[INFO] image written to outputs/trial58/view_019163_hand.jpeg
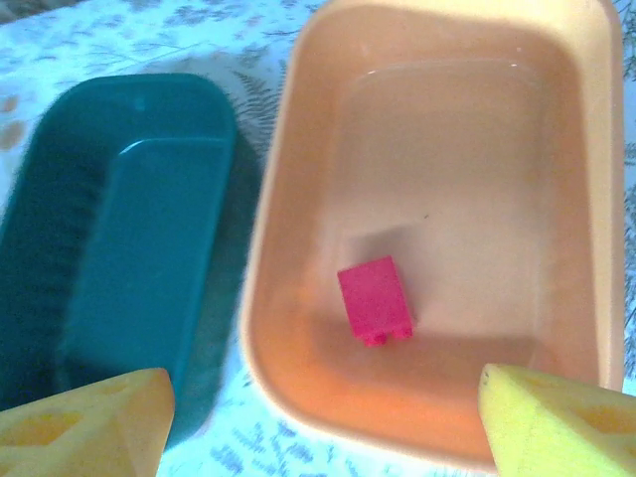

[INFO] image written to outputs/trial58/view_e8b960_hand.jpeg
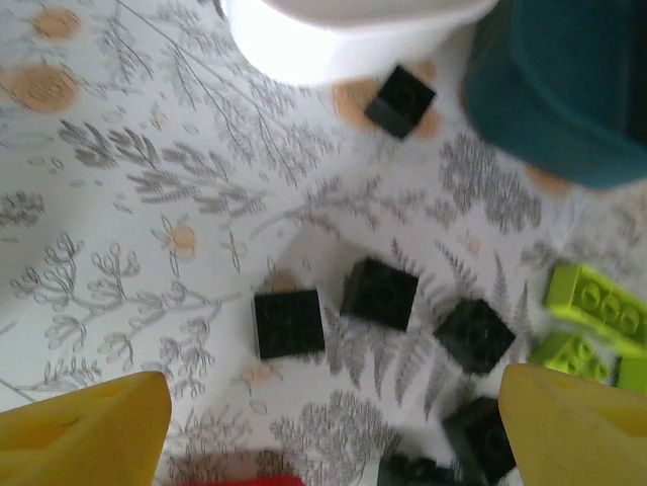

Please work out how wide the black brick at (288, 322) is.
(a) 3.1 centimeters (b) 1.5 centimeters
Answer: (a) 3.1 centimeters
